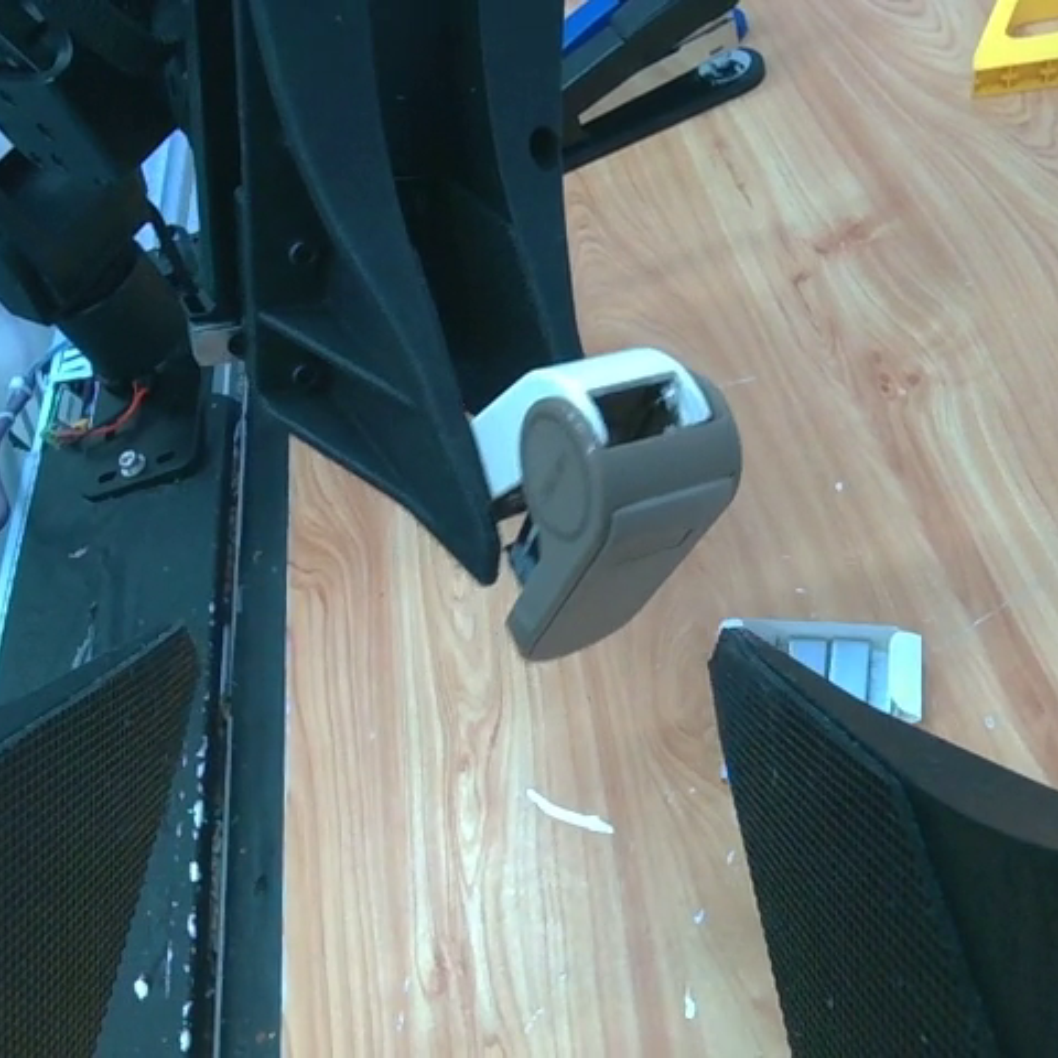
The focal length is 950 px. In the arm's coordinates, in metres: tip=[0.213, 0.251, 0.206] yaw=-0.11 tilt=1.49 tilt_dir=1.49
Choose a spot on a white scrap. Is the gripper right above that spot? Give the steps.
White scrap: pixel (554, 810)
Going straight down, the gripper lands at: (645, 929)
Gap right in the image ≈ -0.029 m
Gap up in the image ≈ 0.041 m
Image right, in the arm's axes = (cos(yaw), sin(yaw)) = (cos(-0.11), sin(-0.11)) = (0.994, -0.110)
Image up, in the arm's axes = (-sin(yaw), cos(yaw)) = (0.110, 0.994)
Move = gap right × image right + gap up × image up = -0.029 × (0.994, -0.110) + 0.041 × (0.110, 0.994) = (-0.024, 0.044) m
Target = tip + move = (0.213, 0.251) + (-0.024, 0.044) = (0.189, 0.295) m
Distance to move = √((-0.024)² + 0.044²) = 0.050 m
Lined up (within 0.02 m)? 0.050 ≥ 0.02, so no
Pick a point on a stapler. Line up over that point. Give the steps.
Stapler: pixel (611, 457)
Going straight down, the gripper lands at: (645, 929)
Gap right in the image ≈ 0.030 m, after correcting for the viewing angle (in raw pixels, the point is left of the landing spot)
Gap up in the image ≈ 0.017 m
Image right, in the arm's axes = (cos(yaw), sin(yaw)) = (cos(-0.11), sin(-0.11)) = (0.994, -0.110)
Image up, in the arm's axes = (-sin(yaw), cos(yaw)) = (0.110, 0.994)
Move = gap right × image right + gap up × image up = 0.030 × (0.994, -0.110) + 0.017 × (0.110, 0.994) = (0.032, 0.014) m
Target = tip + move = (0.213, 0.251) + (0.032, 0.014) = (0.245, 0.265) m
Distance to move = √(0.032² + 0.014²) = 0.035 m
Lined up before moving (within 0.02 m)? 0.035 ≥ 0.02, so no
